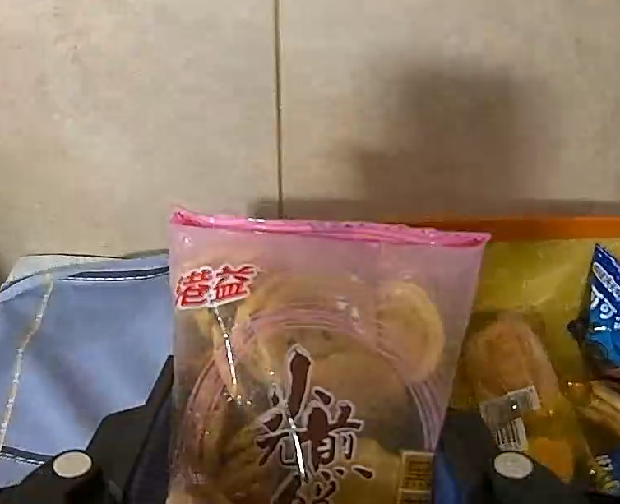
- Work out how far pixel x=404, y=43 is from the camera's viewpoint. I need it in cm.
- Around 29.0 cm
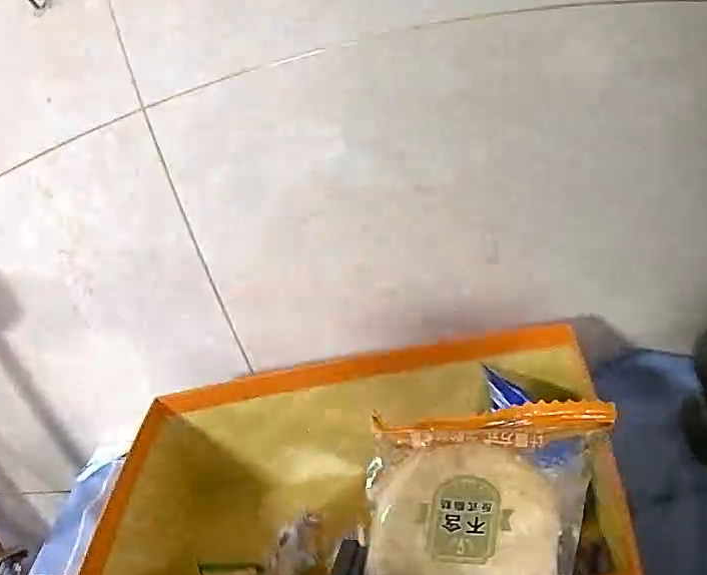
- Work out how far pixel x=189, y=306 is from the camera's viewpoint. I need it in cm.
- Around 53.5 cm
